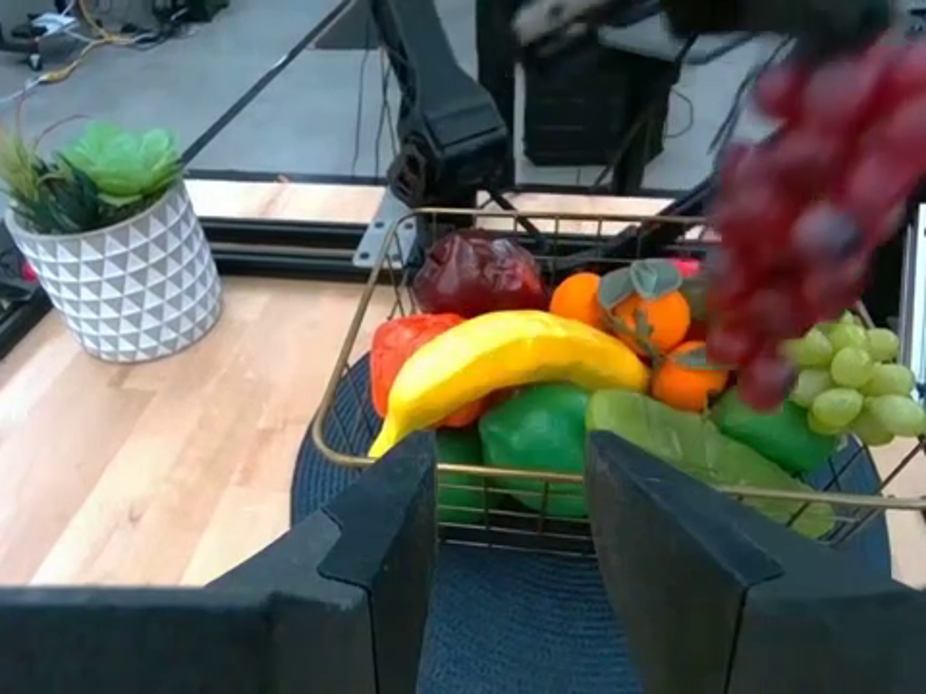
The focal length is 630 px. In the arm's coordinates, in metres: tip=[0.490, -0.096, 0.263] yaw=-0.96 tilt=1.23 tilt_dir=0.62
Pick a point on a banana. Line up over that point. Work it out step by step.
Banana: at (500, 367)
Spot straight below the gripper: below the picture
Gap right in the picture ~ 0.011 m
Gap up in the picture ~ 0.148 m
Picture right, in the arm's axes = (cos(yaw), sin(yaw)) = (cos(-0.96), sin(-0.96)) = (0.574, -0.819)
Picture up, in the arm's axes = (-sin(yaw), cos(yaw)) = (0.819, 0.574)
Move = gap right * picture right + gap up * picture up = 0.011 * (0.574, -0.819) + 0.148 * (0.819, 0.574) = (0.128, 0.076) m
New position = tip + move = (0.490, -0.096) + (0.128, 0.076) = (0.618, -0.020) m
Length of the move = sqrt(0.128**2 + 0.076**2) = 0.149 m
Lined up to begin with (within 0.02 m)? 0.149 >= 0.02, so no
